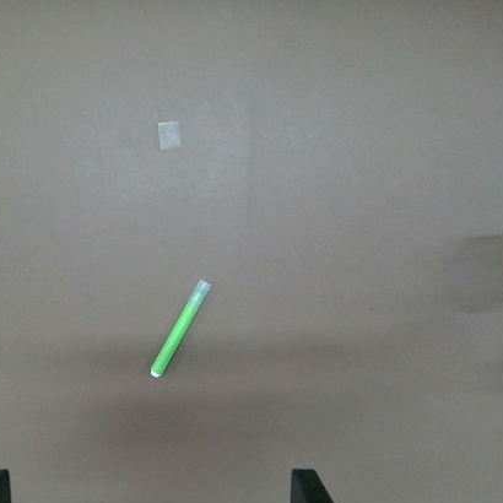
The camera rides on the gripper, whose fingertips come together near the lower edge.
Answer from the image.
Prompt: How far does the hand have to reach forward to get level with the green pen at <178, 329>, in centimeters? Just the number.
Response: 42

